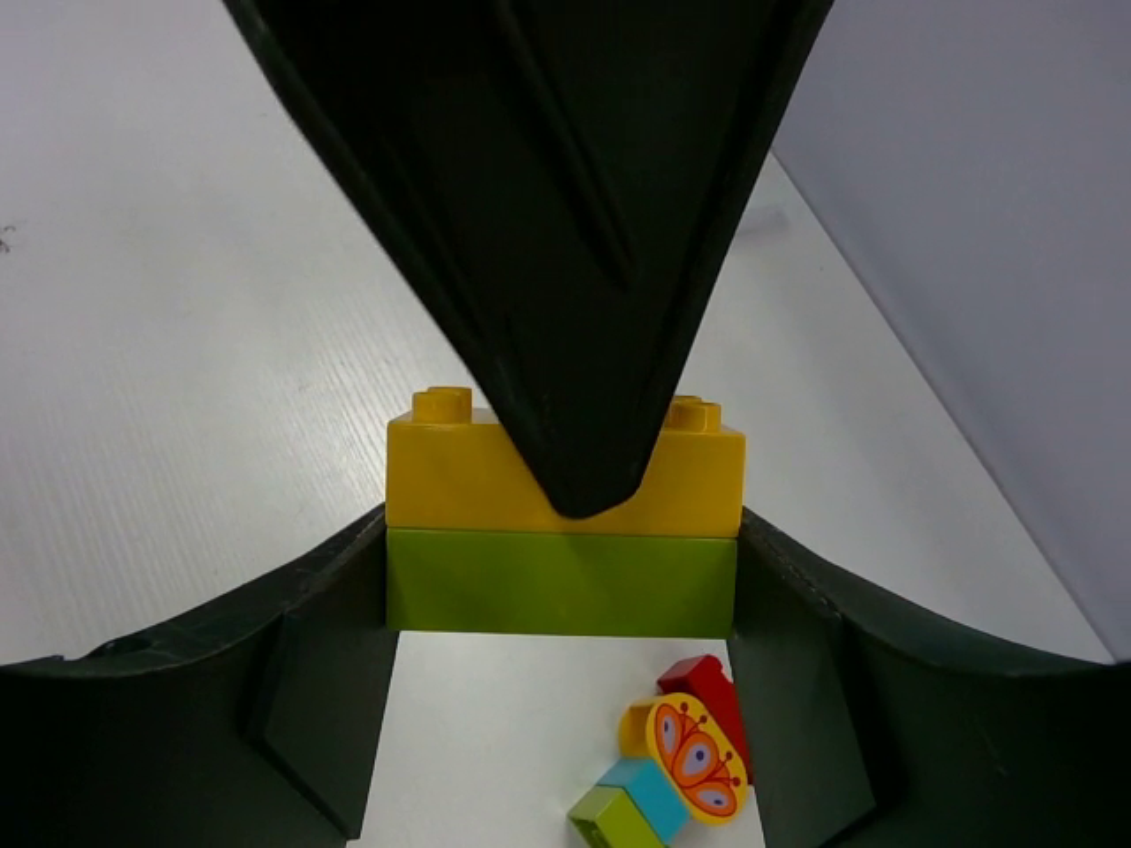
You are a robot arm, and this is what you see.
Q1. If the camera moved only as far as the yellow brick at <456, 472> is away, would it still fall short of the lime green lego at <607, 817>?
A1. yes

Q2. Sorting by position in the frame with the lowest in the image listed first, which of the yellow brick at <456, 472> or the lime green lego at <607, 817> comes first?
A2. the lime green lego

